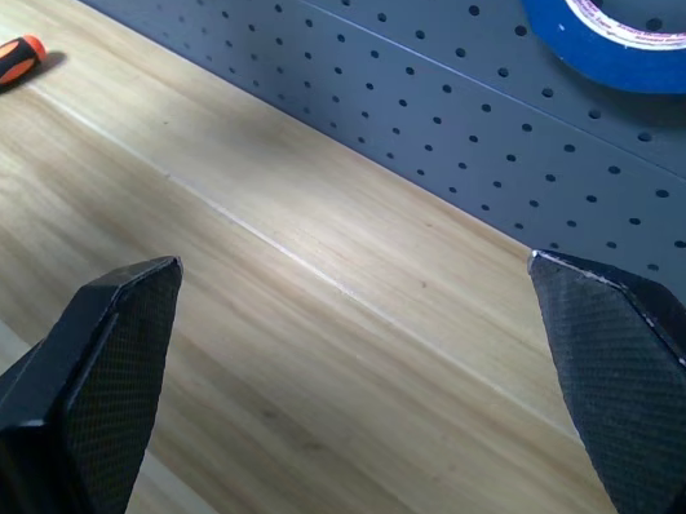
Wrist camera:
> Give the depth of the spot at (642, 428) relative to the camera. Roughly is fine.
73 millimetres.
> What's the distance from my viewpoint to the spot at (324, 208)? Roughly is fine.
344 millimetres.
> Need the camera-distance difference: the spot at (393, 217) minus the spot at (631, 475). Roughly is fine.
268 millimetres.
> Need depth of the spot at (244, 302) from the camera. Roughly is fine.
306 millimetres.
